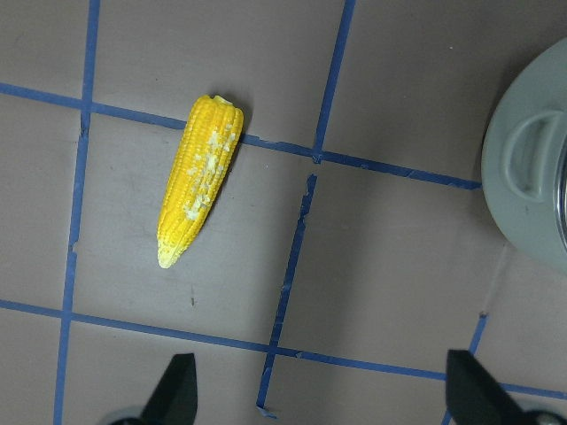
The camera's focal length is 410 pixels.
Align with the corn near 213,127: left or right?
left
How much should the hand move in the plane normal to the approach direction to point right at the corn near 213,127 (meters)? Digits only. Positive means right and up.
(-0.080, 0.111)
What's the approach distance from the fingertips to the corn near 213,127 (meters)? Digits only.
0.229
